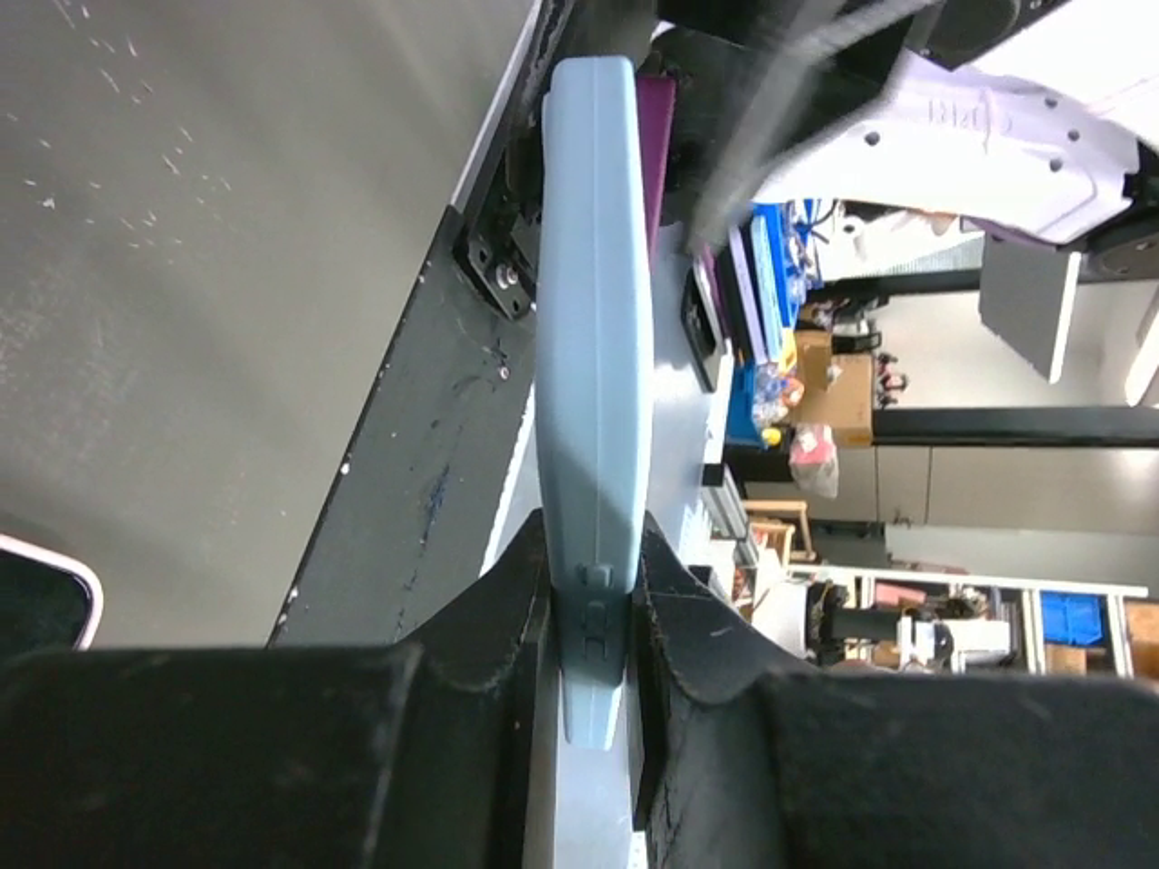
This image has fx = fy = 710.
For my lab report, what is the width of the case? 1.2 centimeters
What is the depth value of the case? 7.1 centimeters
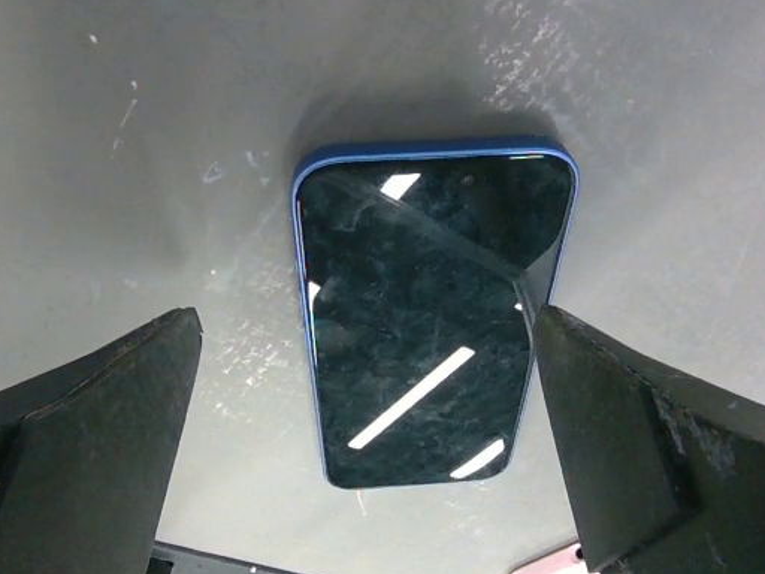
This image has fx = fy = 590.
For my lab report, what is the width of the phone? 6.8 centimeters
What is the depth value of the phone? 16.8 centimeters
